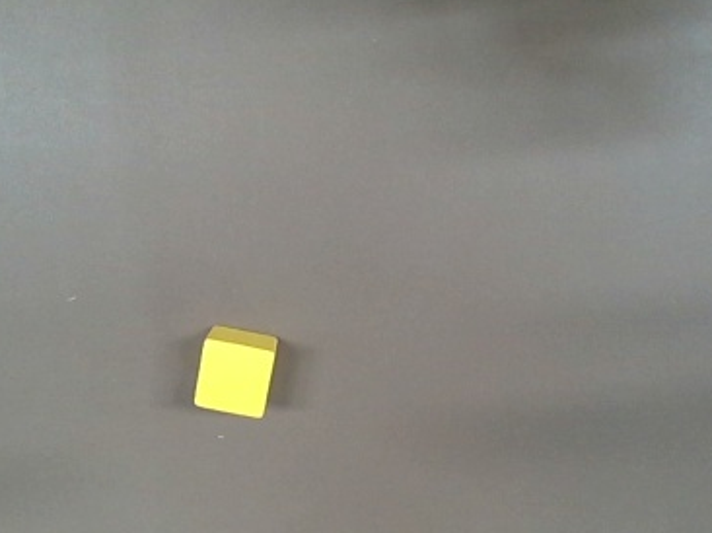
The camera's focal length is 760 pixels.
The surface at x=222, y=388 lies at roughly 515 mm from the camera.
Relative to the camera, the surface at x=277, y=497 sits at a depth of 580 mm.
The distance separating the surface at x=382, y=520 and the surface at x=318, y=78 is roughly 340 mm.
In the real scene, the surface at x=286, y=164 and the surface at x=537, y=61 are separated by 192 mm, point to point.
